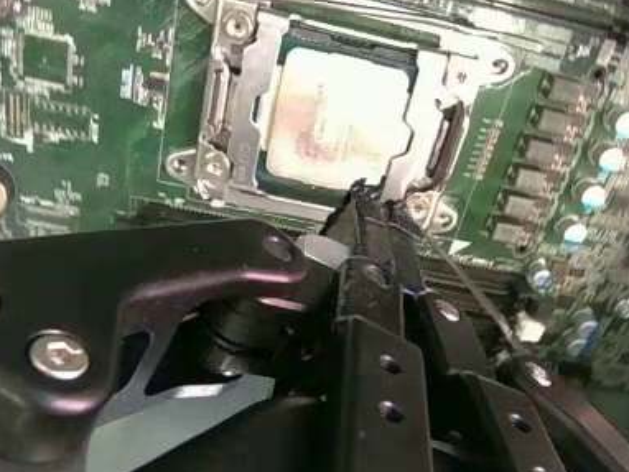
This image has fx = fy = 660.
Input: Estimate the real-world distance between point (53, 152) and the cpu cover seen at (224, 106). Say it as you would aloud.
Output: sixty-three millimetres
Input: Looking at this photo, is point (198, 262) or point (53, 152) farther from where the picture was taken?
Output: point (53, 152)
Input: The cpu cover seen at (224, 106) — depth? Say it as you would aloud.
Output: two hundred seven millimetres
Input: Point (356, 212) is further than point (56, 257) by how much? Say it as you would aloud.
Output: sixty-eight millimetres
